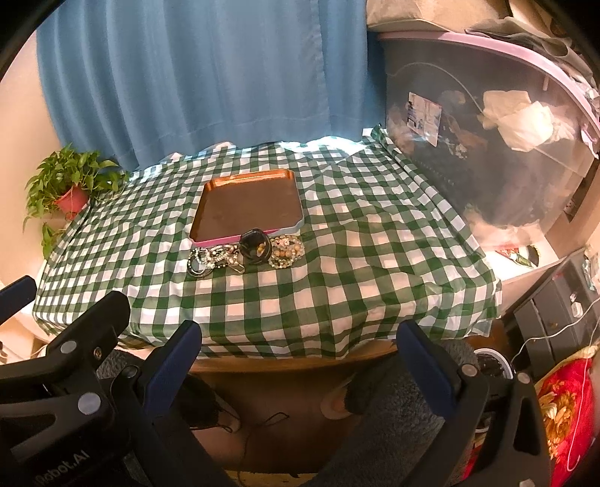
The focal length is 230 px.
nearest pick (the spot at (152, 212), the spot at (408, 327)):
The spot at (408, 327).
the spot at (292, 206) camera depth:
53.2 centimetres.
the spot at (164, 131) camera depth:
66.6 centimetres.
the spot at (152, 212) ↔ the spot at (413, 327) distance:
68.3 centimetres.
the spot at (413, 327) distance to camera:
10.1 centimetres.
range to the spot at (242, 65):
50.0 centimetres.
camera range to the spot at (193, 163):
71.6 centimetres.
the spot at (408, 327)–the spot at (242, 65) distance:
75.3 centimetres.
